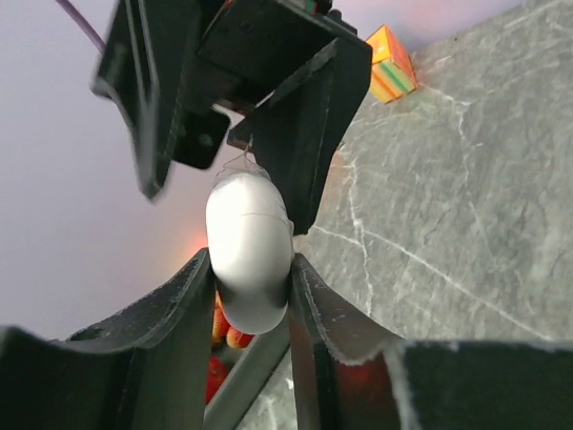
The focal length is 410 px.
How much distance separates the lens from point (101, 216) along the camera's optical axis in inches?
27.49

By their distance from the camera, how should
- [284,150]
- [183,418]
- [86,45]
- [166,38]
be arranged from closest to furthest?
[183,418] → [166,38] → [284,150] → [86,45]

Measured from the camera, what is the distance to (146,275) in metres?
0.74

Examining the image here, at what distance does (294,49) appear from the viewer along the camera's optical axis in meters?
0.17

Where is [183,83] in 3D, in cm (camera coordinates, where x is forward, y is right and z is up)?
(12.2, -3.1, 4.0)

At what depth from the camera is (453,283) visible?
1.361 ft

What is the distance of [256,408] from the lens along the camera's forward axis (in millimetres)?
528

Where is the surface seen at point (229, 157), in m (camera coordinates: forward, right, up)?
(0.828, -0.115, 0.117)

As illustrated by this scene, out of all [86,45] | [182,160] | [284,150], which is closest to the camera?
[284,150]

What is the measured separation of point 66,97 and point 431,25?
0.65 meters

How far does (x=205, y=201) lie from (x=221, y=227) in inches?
27.69

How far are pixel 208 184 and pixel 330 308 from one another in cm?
73.7

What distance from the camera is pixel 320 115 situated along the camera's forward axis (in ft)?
0.49

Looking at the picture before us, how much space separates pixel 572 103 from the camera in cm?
42.8

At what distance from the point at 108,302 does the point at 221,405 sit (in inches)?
12.55

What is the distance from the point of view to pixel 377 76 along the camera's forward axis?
67.2cm

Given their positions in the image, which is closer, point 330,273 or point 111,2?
point 330,273

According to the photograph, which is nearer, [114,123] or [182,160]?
[182,160]

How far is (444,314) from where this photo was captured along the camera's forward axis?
0.40m

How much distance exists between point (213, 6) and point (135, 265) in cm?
65.5

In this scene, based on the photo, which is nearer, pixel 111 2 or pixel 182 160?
pixel 182 160

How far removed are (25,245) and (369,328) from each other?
0.70m

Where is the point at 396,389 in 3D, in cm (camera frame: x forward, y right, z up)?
(3.7, 1.0, -1.6)
